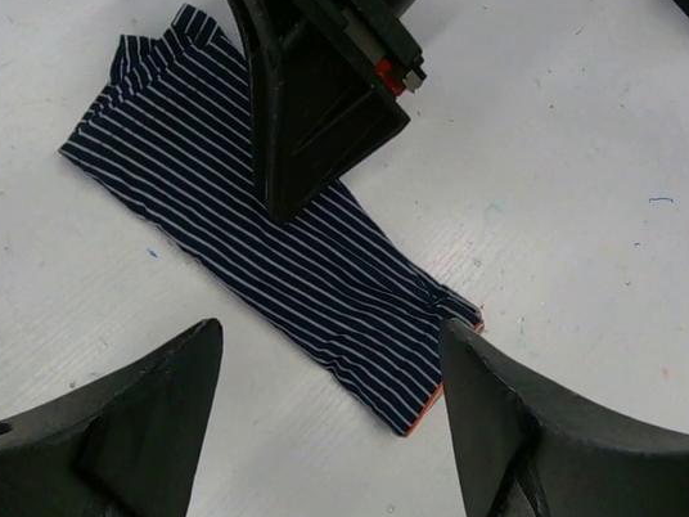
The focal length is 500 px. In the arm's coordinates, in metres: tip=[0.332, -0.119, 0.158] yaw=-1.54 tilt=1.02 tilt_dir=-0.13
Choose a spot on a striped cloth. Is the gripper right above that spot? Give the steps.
Striped cloth: pixel (163, 136)
Where the gripper would land: (277, 325)
Gap right in the picture ≈ -0.067 m
Gap up in the picture ≈ 0.104 m
Picture right, in the arm's axes = (cos(yaw), sin(yaw)) = (cos(-1.54), sin(-1.54)) = (0.031, -1.000)
Picture up, in the arm's axes = (-sin(yaw), cos(yaw)) = (1.000, 0.031)
Move = gap right × picture right + gap up × picture up = -0.067 × (0.031, -1.000) + 0.104 × (1.000, 0.031) = (0.102, 0.070) m
Target = tip + move = (0.332, -0.119) + (0.102, 0.070) = (0.434, -0.049) m
Distance to move = √(0.102² + 0.070²) = 0.124 m
Lined up (within 0.02 m)? 0.124 ≥ 0.02, so no
